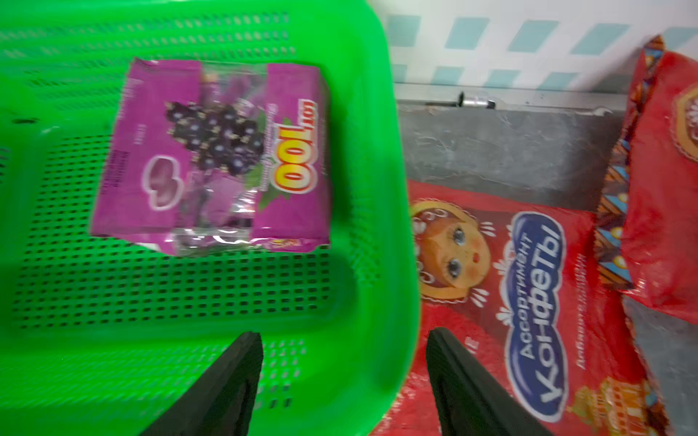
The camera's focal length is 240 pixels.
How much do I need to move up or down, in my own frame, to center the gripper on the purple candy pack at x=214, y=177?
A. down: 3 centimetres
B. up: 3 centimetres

B

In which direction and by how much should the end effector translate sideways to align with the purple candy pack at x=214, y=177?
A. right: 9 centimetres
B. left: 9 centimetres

B

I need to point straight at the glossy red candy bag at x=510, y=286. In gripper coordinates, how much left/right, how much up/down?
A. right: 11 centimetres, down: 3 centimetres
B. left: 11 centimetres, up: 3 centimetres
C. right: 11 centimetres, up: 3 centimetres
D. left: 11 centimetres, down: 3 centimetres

A

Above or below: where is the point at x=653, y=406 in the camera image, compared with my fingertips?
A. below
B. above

A

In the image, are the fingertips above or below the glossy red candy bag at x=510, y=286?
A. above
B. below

B

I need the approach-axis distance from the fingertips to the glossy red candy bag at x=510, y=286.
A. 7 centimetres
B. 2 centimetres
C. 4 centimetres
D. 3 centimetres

A

